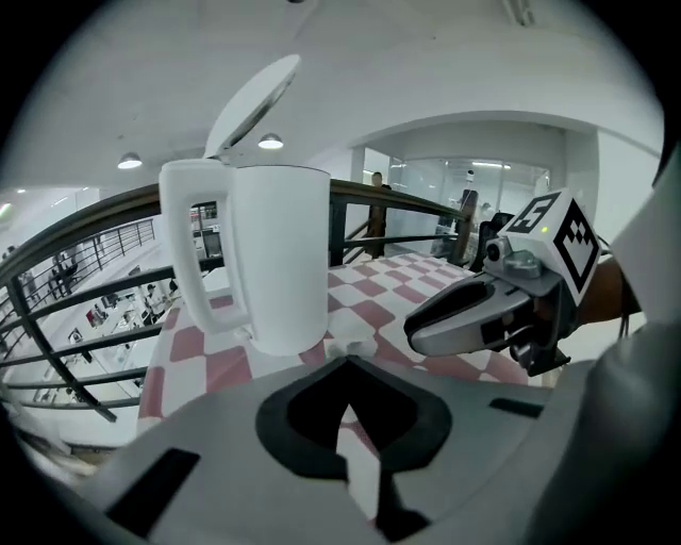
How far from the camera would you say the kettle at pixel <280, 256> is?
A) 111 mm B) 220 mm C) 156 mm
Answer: C
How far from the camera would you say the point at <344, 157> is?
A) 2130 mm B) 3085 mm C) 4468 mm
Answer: B
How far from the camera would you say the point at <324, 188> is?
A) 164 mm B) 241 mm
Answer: A
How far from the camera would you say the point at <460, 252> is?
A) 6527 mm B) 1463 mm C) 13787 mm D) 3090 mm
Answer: B
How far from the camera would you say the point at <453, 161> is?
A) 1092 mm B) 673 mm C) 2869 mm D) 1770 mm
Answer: C
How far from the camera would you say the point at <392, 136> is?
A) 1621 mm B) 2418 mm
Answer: B
